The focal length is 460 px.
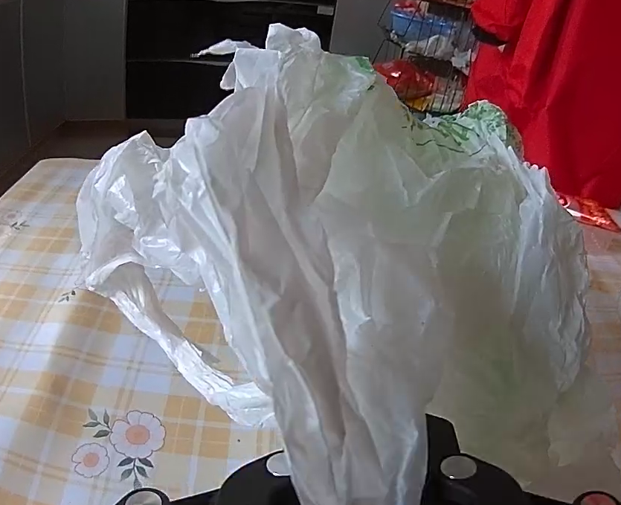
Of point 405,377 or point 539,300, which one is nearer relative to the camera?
point 405,377

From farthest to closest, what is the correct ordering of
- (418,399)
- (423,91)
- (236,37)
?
(236,37) → (423,91) → (418,399)

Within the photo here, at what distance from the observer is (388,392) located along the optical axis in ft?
0.281

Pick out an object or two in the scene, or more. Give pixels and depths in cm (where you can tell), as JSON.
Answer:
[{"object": "table", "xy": [0, 329], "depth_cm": 33.6}, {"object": "white plastic bag", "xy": [342, 270]}]

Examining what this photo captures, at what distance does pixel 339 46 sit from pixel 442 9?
65.6 centimetres

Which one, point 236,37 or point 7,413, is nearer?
point 7,413

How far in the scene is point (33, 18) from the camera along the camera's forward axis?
139.9 cm

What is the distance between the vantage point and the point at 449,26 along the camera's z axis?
4.111ft

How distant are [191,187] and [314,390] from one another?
0.049 meters

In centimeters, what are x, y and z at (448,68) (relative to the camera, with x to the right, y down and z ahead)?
(42.4, -58.8, 131.9)

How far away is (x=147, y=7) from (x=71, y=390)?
1.882 m

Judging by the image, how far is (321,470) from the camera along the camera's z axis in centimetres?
7.4

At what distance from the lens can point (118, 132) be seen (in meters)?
1.921

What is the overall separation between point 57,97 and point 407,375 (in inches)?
86.56

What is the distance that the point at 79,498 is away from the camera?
0.232 meters

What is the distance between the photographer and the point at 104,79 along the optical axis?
1836 millimetres

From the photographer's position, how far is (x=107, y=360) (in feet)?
1.082

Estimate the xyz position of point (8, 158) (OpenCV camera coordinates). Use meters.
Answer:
(-1.170, -0.357, 1.453)
